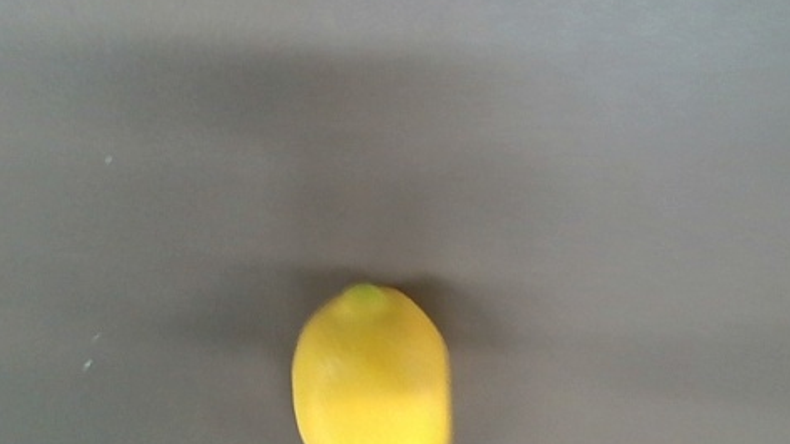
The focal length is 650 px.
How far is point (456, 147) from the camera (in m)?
0.25
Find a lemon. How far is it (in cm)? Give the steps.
Position in the image: (369, 371)
Edge pixels: (293, 393), (450, 393)
Apparent size = 450 - 293 = 157 px
Actual size: about 5.9 cm
Depth = focal length * actual size / apparent size = 650 * 5.9 / 157 = 24.4 cm
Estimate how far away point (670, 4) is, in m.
0.23
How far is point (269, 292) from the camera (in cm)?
27.7
